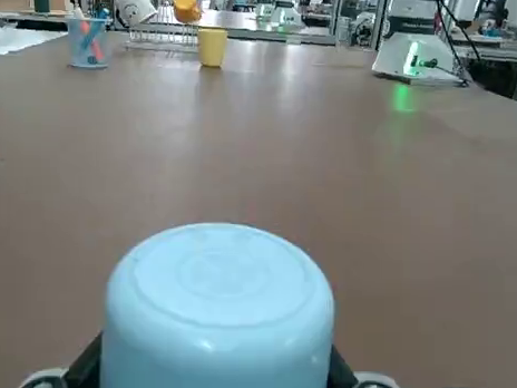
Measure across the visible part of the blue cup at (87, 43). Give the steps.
Actual size: about 7.5 cm
Edges: (71, 44), (106, 42)
Apparent size = sqrt((106 - 71)^2 + (44 - 42)^2) = 35 px
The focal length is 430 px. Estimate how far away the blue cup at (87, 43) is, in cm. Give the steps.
Depth = focal length * actual size / apparent size = 430 * 7.5 / 35 = 92.1 cm
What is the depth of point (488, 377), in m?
0.215
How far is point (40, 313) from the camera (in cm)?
23.2
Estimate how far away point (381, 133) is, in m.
0.620
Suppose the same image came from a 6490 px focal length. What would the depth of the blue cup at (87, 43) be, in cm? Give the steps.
Depth = focal length * actual size / apparent size = 6490 * 7.5 / 35 = 1390.7 cm
